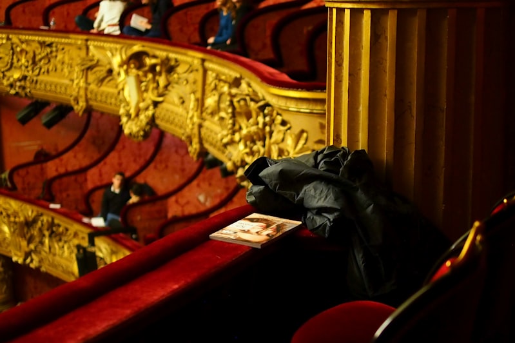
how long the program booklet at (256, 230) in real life 0.27 meters
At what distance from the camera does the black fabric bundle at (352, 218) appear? 3.51 meters
